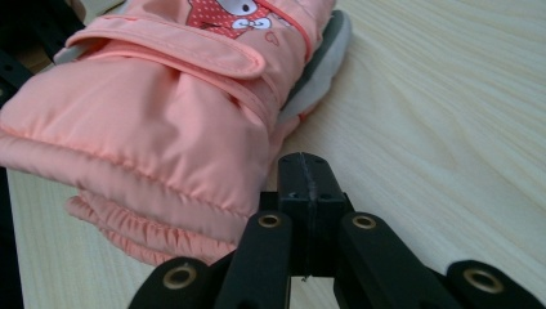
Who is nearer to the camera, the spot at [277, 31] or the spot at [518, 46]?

The spot at [277, 31] is nearer the lens.

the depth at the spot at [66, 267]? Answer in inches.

I'd say 6.5 in.

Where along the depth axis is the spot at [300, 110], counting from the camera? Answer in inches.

Its depth is about 6.9 in.

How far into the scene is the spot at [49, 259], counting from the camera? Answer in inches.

I'd estimate 6.6 in.

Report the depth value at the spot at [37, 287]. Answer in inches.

Somewhere near 6.4 in.

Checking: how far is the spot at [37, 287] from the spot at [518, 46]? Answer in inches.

Roughly 13.0 in in a straight line.

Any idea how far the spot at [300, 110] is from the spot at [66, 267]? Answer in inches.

6.7 in

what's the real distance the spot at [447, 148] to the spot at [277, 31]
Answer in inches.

About 4.5 in, straight-line.

